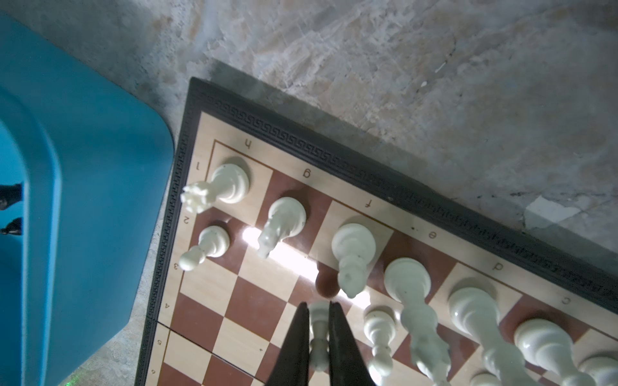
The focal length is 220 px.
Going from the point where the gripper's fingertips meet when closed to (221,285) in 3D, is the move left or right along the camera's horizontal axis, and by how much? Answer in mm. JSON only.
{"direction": "left", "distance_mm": 55}

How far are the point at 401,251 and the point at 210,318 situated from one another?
0.120m

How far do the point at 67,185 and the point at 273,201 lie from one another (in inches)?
3.07

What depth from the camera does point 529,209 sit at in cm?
10.1

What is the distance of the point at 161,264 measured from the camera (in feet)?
0.428

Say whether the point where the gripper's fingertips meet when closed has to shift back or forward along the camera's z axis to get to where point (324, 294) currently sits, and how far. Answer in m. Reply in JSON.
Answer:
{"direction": "forward", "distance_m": 0.020}

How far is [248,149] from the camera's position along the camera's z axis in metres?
0.103

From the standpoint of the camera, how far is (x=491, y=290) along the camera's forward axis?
0.098m

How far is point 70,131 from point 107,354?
213 mm

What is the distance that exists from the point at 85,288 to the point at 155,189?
58 mm

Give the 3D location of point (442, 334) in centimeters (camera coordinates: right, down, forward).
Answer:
(6.2, 6.7, 10.8)

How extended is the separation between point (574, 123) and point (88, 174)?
0.659 feet

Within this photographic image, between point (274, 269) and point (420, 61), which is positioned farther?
point (274, 269)

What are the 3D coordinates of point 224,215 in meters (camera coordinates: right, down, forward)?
(-0.048, 0.012, 0.114)

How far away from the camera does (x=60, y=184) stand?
0.264 ft

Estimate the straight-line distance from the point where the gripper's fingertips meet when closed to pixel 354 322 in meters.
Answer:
0.033

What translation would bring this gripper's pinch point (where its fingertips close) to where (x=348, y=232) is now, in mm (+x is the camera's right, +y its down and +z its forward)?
(15, -33, 3)

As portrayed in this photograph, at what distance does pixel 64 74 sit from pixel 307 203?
13.1 centimetres

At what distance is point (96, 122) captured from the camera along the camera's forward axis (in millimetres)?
93

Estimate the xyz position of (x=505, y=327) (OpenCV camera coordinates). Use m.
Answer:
(0.088, 0.060, 0.101)

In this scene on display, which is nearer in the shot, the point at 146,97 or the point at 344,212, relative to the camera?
the point at 344,212

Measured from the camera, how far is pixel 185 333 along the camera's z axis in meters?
0.141

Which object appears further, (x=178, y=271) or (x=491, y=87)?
(x=178, y=271)

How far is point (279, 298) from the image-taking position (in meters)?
0.120

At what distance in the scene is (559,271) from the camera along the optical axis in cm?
9.1
